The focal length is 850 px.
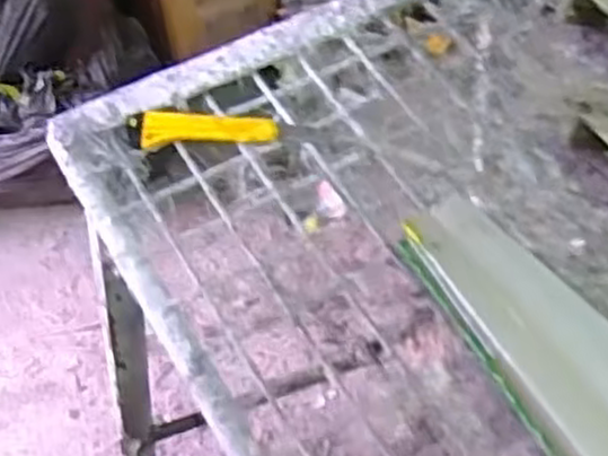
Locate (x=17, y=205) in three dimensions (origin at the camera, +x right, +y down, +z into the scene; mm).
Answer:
(-658, -51, 1925)

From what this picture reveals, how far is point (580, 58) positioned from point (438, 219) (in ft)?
1.03

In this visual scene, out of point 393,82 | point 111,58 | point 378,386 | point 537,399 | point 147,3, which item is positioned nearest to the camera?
point 537,399

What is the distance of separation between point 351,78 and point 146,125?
0.733 feet

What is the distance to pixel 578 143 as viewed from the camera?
0.79 meters

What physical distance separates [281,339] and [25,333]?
46.59 inches

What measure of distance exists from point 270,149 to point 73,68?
1059 millimetres

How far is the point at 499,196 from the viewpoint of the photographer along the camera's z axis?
2.634 ft

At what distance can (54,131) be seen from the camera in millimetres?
825

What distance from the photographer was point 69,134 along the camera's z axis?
82.0 centimetres

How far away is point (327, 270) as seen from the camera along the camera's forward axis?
0.75 metres

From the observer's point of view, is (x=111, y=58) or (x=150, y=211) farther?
(x=111, y=58)

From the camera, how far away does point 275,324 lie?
2.348 feet

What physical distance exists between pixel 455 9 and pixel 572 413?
0.52 meters

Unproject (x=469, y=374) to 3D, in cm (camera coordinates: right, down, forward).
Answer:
(13.4, 11.9, 69.4)

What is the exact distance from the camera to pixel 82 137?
817mm

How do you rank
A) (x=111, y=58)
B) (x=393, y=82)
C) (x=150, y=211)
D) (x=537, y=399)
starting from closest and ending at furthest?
(x=537, y=399) < (x=150, y=211) < (x=393, y=82) < (x=111, y=58)

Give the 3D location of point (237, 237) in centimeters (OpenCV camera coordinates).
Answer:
(-6.0, 0.9, 76.8)

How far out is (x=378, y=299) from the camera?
2.409ft

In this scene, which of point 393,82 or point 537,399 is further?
point 393,82

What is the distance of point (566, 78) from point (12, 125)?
3.781 ft

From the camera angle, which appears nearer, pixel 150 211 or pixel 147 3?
pixel 150 211

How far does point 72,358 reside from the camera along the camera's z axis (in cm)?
168.5
